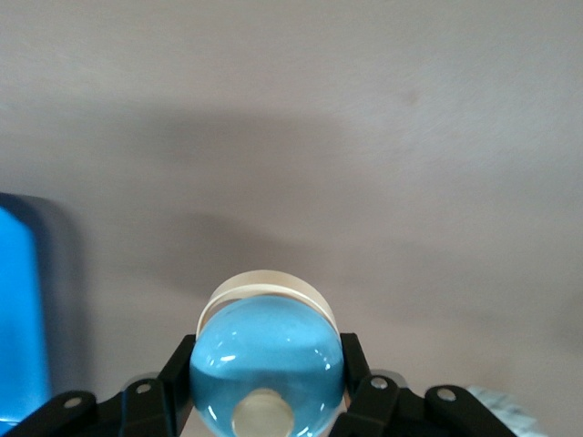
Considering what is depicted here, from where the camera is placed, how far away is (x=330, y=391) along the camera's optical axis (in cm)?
12.3

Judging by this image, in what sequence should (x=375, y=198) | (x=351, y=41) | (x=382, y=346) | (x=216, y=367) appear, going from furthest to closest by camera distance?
(x=382, y=346) > (x=375, y=198) > (x=351, y=41) > (x=216, y=367)

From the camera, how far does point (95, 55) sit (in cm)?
23.2

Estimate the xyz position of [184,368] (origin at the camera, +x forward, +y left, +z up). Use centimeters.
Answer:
(12.8, 4.0, -5.4)

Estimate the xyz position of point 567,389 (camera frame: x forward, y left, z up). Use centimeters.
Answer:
(27.9, -21.9, -13.5)

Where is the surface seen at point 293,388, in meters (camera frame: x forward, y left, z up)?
(0.117, 0.000, -0.056)

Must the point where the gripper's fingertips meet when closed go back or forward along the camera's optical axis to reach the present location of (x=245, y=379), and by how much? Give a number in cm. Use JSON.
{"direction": "back", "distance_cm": 4.9}

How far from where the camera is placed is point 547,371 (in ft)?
0.91

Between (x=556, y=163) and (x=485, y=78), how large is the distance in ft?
0.25

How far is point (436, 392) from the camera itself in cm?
10.5

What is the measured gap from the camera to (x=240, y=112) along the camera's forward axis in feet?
0.78

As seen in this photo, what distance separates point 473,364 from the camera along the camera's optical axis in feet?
0.91

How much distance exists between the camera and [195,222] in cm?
25.9

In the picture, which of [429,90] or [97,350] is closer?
[429,90]

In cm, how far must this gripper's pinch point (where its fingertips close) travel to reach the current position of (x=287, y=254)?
10.4

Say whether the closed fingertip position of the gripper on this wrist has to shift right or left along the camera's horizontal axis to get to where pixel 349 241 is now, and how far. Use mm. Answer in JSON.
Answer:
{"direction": "right", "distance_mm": 51}

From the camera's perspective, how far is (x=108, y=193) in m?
0.26

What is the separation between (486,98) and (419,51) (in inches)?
2.11

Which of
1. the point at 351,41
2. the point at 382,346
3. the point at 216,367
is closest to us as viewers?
the point at 216,367

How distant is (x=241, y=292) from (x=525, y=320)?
23.9 centimetres

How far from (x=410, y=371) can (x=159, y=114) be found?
0.894 ft

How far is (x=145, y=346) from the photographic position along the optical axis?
0.29 meters

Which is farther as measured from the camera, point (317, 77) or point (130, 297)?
point (130, 297)

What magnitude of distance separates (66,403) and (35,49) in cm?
23.8

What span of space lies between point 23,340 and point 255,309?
0.28 m

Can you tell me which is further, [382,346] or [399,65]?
[382,346]

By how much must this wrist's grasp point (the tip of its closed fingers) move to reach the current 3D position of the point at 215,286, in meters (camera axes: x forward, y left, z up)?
(0.108, 0.049, 0.008)
